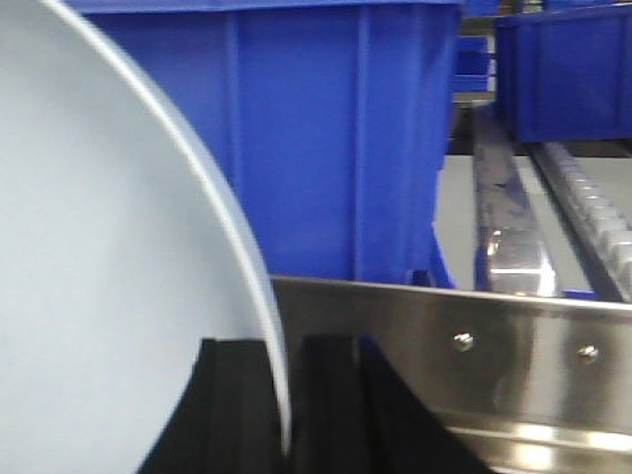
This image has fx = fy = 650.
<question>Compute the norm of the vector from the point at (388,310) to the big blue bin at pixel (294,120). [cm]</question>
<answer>10.6</answer>
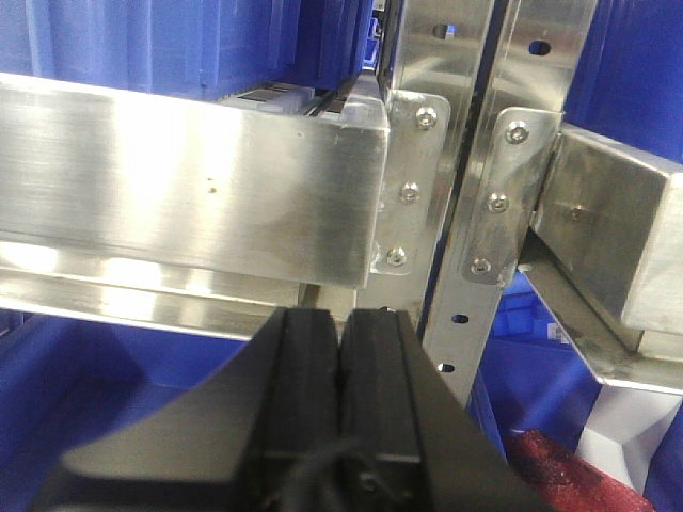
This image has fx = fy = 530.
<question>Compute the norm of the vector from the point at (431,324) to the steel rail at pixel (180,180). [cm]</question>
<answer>24.8</answer>
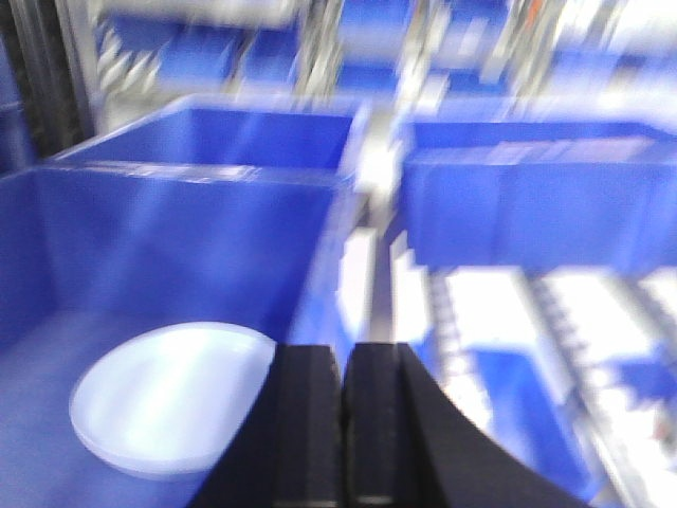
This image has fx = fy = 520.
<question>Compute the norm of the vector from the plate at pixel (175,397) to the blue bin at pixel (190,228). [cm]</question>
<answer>18.4</answer>
